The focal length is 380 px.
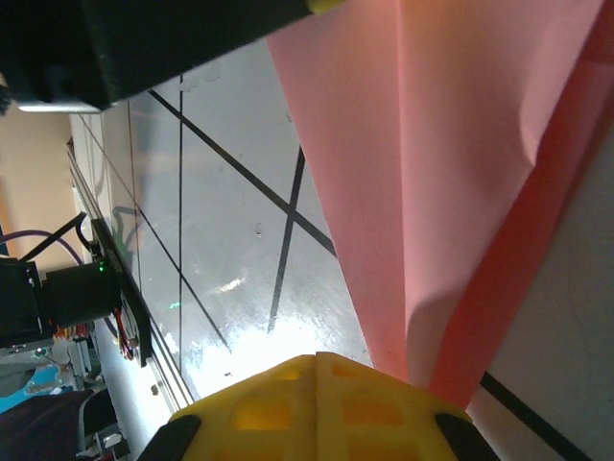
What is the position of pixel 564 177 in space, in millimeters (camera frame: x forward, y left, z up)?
(61, -42, 9)

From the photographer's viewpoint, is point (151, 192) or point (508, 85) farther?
point (151, 192)

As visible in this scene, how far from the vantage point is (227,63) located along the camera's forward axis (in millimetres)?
142

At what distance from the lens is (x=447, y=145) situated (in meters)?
0.073

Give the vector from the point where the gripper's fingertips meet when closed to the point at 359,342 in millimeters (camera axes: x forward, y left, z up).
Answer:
(20, -14, 2)

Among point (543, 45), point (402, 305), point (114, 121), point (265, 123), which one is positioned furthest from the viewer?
point (114, 121)

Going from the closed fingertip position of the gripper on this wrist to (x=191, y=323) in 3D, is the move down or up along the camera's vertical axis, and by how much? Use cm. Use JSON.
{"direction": "down", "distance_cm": 2.3}

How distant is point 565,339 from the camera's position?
66 millimetres

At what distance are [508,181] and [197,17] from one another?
5.6 centimetres

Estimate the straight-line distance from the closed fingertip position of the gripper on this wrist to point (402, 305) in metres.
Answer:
0.027

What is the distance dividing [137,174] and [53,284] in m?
0.179

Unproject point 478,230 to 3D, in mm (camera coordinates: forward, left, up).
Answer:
(72, -33, 1)

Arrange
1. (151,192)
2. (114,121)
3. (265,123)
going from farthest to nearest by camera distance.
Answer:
(114,121), (151,192), (265,123)

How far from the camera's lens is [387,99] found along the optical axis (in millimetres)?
87

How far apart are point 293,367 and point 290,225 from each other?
57mm

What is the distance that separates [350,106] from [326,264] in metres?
0.047

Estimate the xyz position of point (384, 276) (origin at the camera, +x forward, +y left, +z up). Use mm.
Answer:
(97, -20, -11)

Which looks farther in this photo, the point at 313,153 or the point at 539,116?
the point at 313,153

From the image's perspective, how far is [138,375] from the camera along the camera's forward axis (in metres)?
0.455

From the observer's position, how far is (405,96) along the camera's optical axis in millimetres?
81

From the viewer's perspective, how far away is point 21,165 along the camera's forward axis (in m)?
0.587

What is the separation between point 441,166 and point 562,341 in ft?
0.126

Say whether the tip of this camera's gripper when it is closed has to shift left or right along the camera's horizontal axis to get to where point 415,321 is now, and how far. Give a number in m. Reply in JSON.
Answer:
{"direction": "right", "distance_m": 0.023}

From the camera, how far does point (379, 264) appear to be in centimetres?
9.8

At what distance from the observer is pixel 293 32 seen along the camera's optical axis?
0.109 m

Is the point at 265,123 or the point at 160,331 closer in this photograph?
the point at 265,123

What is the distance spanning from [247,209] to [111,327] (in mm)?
437
